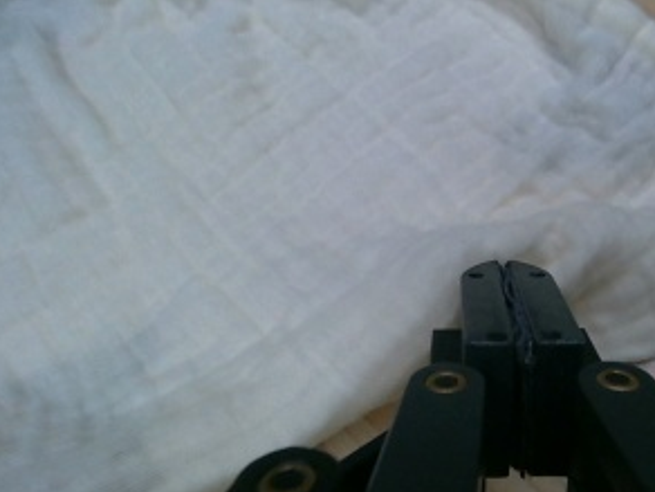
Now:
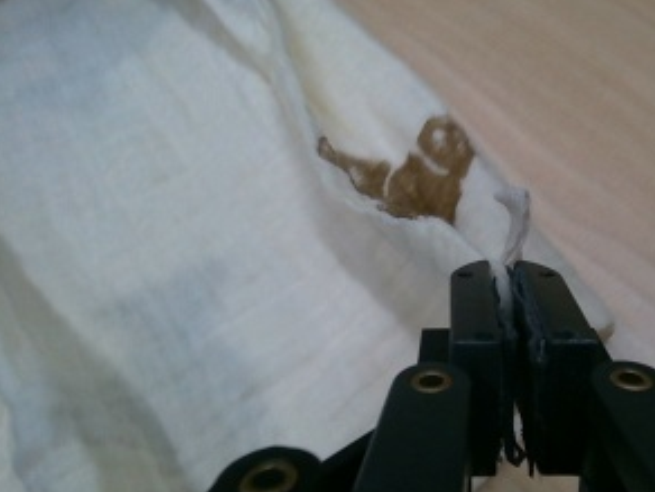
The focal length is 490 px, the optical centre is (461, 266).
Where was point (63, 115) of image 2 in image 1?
out of view
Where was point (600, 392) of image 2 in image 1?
on the gripper
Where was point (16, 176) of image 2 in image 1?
out of view
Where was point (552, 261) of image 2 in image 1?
hidden
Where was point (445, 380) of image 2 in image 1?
on the gripper
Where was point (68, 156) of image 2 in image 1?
out of view
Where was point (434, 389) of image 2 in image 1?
on the gripper
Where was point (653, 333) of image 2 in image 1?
out of view
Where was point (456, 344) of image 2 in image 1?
on the gripper
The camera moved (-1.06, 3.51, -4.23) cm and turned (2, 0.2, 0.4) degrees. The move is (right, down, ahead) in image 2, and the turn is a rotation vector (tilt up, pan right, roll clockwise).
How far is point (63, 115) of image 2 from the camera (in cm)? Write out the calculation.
Match in image 1: out of view, so can't triangulate
Estimated depth ≈ 19.1 cm
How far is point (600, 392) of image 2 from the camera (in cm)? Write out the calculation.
Match in image 1: it moves with the camera, so can't triangulate
Estimated depth ≈ 6.6 cm
